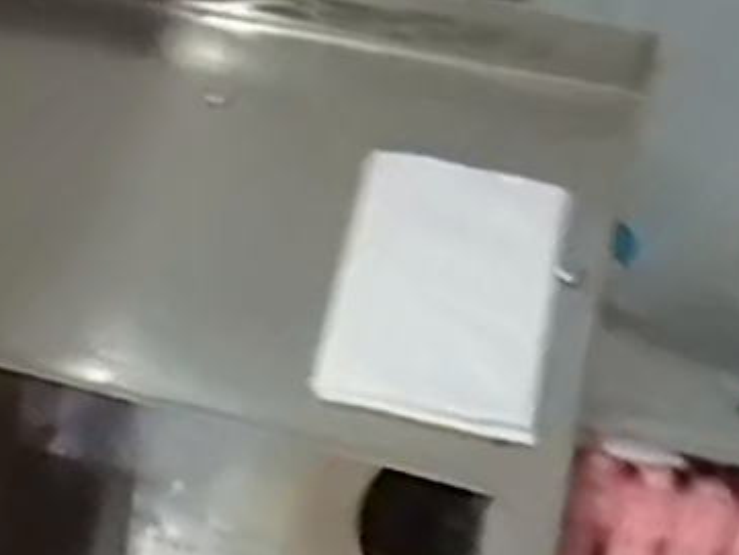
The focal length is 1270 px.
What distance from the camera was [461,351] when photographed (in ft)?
1.337

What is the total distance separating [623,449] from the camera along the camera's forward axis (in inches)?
16.83

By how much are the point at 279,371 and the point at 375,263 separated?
0.083 m

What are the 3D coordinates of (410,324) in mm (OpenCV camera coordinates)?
(13, 15, 410)

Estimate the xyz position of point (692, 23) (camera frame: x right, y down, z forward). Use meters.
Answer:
(0.211, -0.167, 0.885)

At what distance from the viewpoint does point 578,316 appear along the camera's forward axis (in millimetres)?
428

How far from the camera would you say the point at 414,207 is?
1.427 feet

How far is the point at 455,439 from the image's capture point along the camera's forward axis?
389mm

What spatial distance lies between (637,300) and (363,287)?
60.4 centimetres

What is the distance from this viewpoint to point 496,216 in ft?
1.430

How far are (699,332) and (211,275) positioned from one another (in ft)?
1.892

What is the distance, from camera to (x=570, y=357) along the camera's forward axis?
42.4 cm

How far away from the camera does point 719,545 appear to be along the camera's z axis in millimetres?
422

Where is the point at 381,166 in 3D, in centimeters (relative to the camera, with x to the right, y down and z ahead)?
(0.4, -3.8, 44.2)
